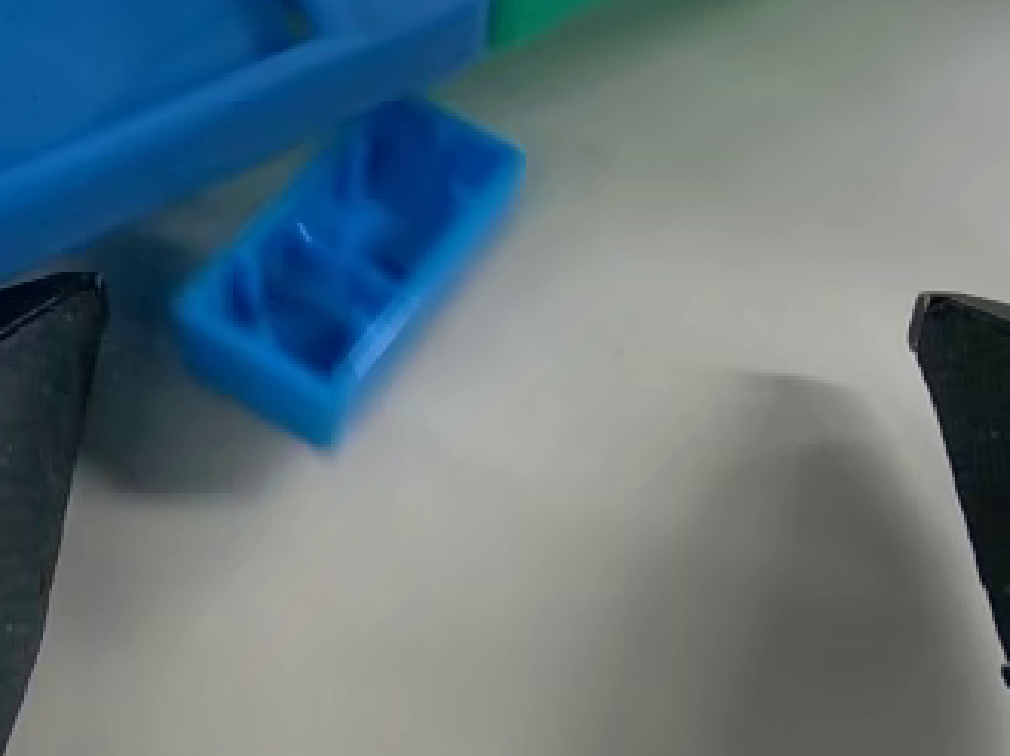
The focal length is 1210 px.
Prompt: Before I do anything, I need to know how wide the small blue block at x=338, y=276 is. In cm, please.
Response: about 1.6 cm

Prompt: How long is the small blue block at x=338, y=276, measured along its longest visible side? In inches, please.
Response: about 1.2 in

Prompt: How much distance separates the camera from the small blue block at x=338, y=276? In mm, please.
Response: about 99 mm

